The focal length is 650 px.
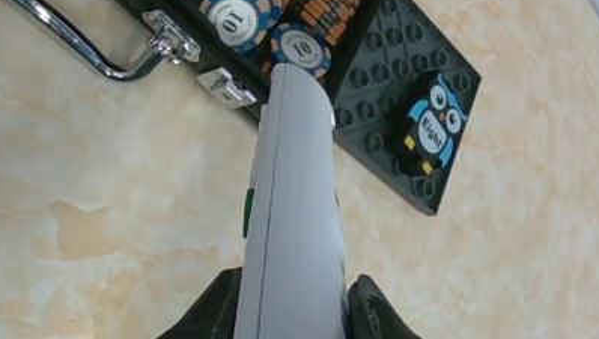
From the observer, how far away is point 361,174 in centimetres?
46.1

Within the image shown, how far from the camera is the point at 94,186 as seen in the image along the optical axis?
333mm

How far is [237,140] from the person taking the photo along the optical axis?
392 mm

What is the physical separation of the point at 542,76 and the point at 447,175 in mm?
195

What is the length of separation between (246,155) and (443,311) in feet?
0.728

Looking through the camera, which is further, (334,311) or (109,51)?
(109,51)

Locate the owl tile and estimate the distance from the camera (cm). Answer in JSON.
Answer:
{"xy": [432, 127], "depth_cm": 46.6}

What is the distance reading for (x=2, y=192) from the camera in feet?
0.997

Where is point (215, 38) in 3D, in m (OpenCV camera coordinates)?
(-0.043, -0.067, 0.338)

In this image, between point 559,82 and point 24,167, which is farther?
point 559,82

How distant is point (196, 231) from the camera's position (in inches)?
14.58

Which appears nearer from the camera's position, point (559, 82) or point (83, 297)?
point (83, 297)

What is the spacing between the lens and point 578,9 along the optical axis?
67.9cm

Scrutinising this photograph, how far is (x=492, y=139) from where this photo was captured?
1.864ft

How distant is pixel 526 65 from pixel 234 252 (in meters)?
0.363

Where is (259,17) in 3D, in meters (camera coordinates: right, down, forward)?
(-0.022, -0.083, 0.365)

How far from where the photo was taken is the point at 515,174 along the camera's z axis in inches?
23.13

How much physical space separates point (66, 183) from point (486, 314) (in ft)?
1.232
